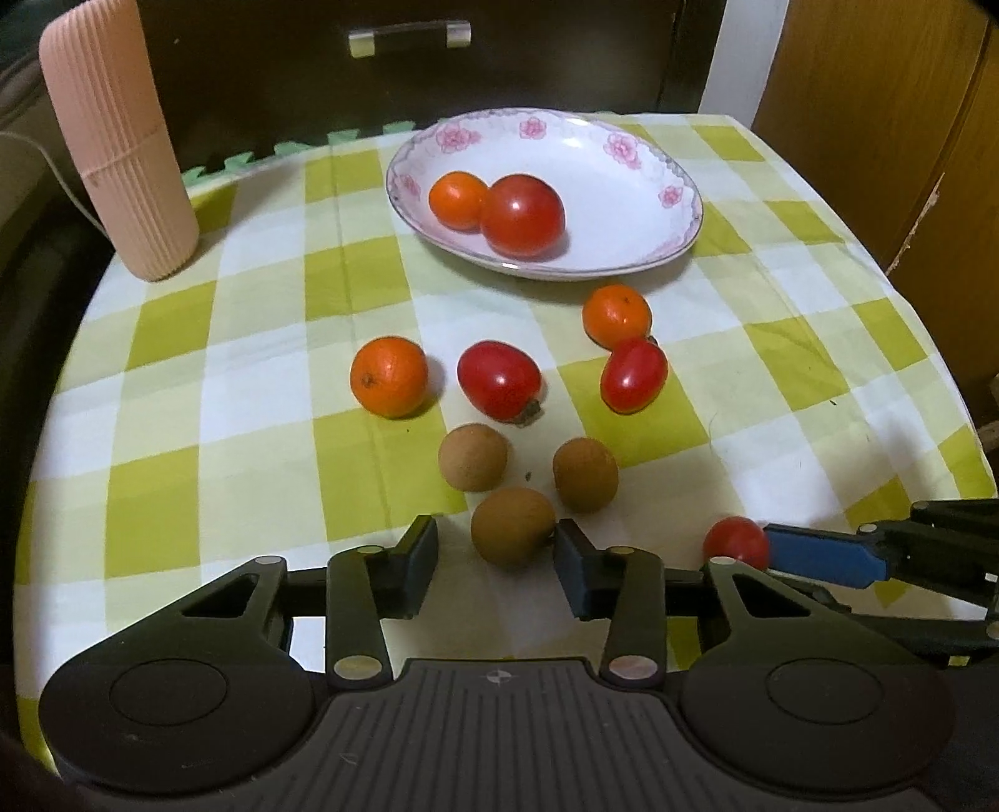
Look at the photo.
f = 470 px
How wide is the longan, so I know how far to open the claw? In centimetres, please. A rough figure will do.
approximately 3 centimetres
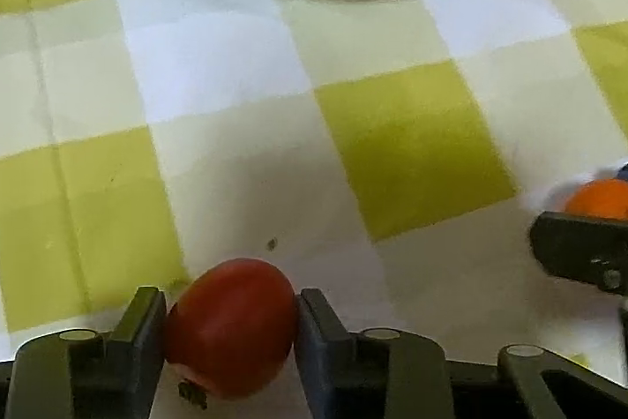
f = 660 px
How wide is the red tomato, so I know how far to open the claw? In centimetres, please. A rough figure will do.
approximately 3 centimetres
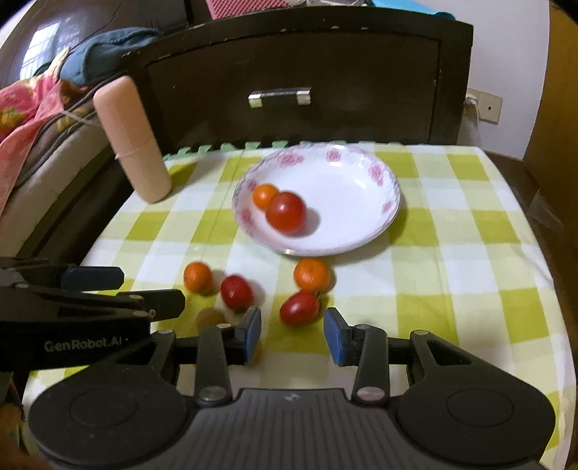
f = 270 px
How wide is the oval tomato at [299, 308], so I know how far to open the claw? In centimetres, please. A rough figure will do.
approximately 4 centimetres
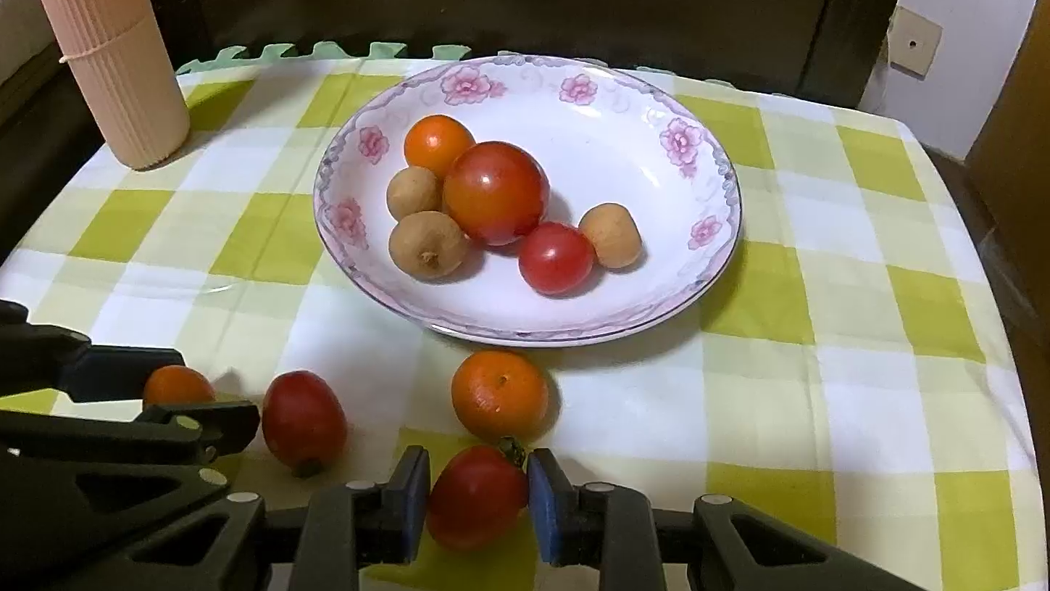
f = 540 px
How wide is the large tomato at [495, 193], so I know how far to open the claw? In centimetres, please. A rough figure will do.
approximately 4 centimetres
